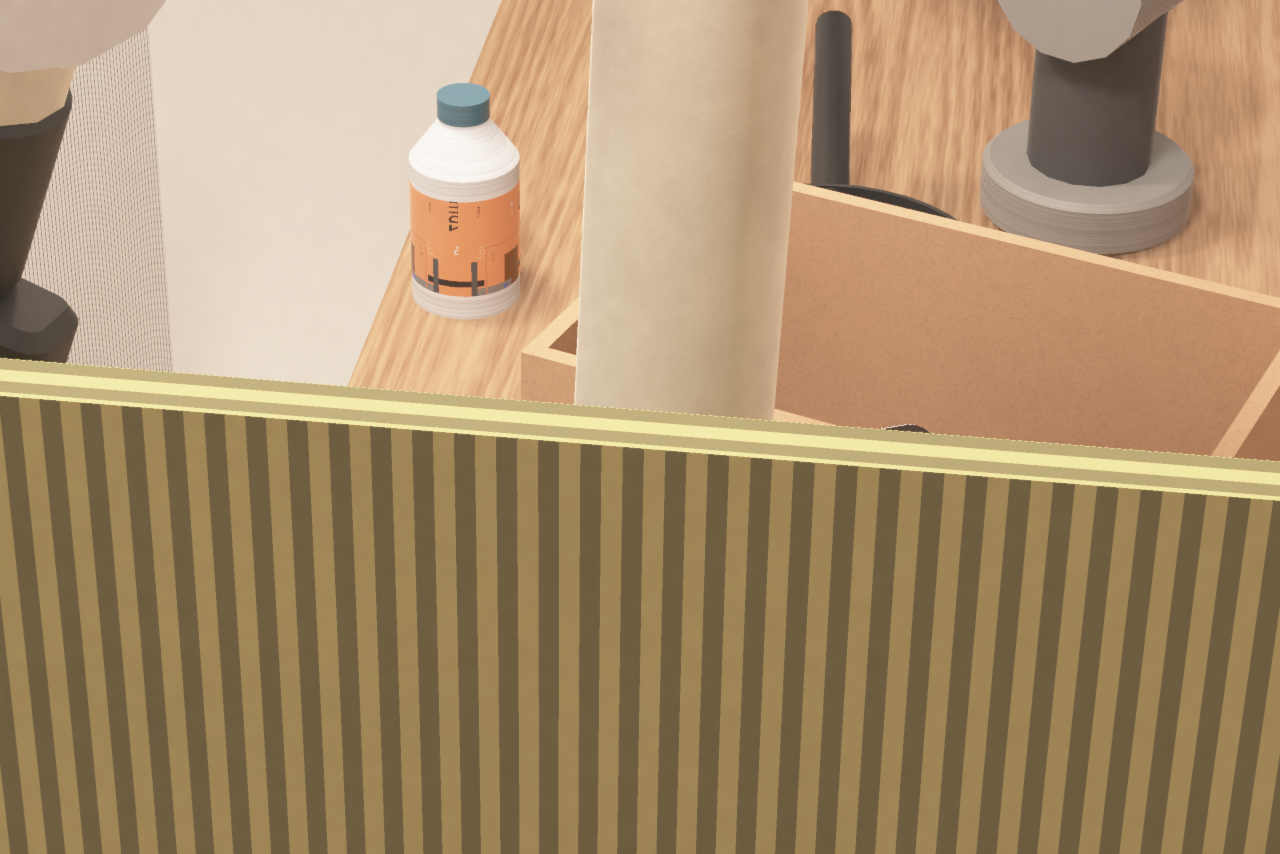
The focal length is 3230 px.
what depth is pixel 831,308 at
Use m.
1.55 metres

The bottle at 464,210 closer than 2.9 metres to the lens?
yes

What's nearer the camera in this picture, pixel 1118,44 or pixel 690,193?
pixel 690,193

